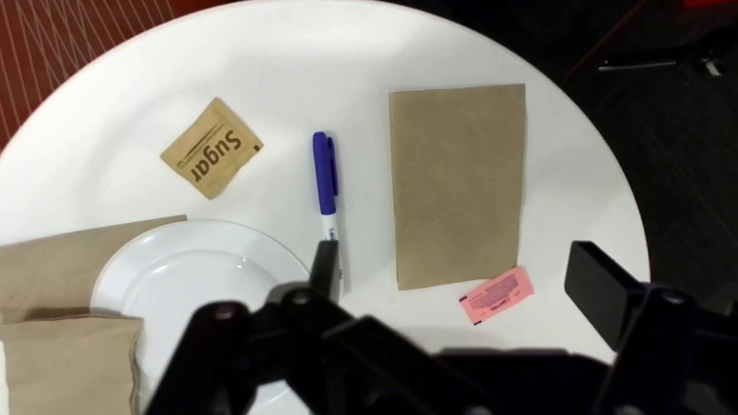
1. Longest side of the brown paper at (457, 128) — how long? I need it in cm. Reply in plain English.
Probably 16.1 cm.
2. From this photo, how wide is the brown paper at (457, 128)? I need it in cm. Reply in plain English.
Something like 10.6 cm.
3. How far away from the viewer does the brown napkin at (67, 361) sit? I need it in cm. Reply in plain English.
35.0 cm.
